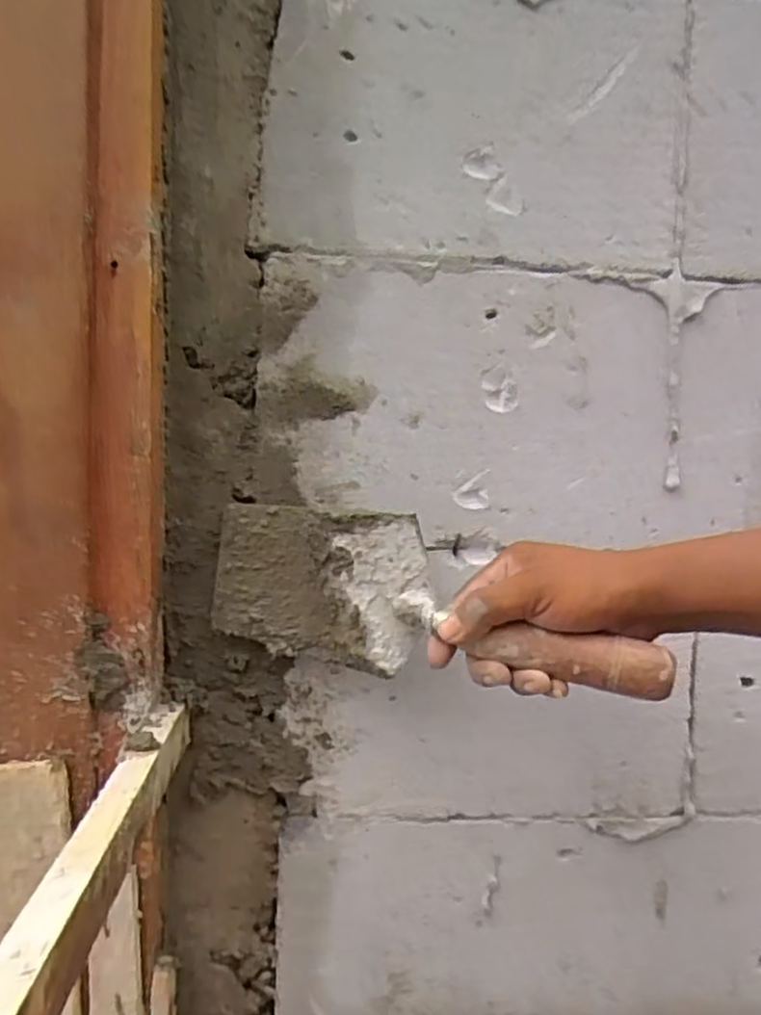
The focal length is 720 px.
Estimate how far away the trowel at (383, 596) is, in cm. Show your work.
Edges: (212, 613), (673, 654)
Actual size ≈ 28.9 cm
Size in the image = √((673 - 212)² + (654 - 613)²) = 463 px
Distance from the camera = focal length × actual size / size in the image = 720 × 28.9 / 463 = 44.9 cm
